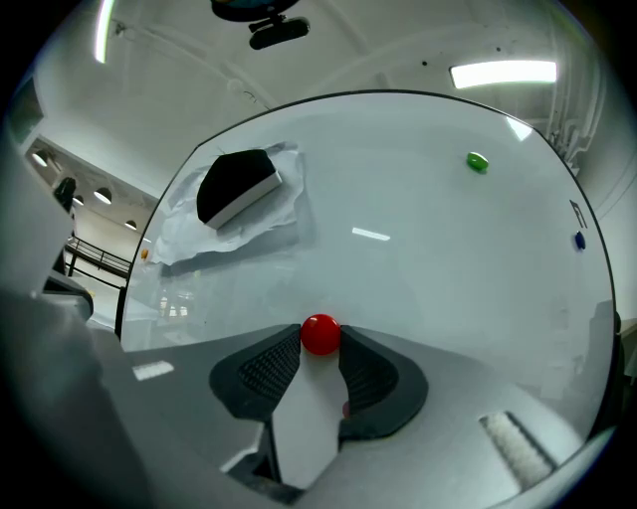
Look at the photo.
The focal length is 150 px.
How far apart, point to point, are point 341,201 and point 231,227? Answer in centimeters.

13.4 centimeters

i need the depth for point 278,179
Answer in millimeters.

162 millimeters

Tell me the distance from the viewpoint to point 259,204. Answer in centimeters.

16.8 centimeters

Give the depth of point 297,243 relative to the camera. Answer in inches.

5.5 inches

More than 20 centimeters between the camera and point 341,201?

Nope

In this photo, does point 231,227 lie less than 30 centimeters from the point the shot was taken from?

Yep

